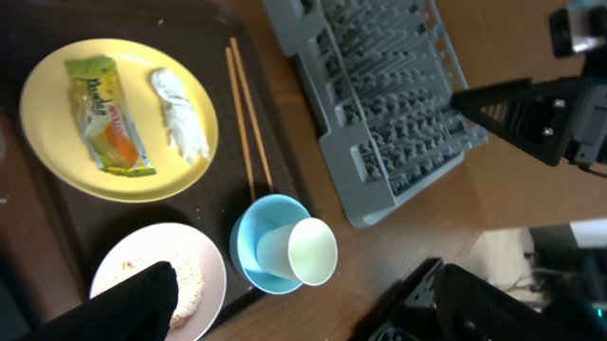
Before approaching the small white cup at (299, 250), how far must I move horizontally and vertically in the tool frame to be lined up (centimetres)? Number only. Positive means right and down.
-0.8, 17.6
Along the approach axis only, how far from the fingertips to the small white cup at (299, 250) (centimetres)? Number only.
22.0
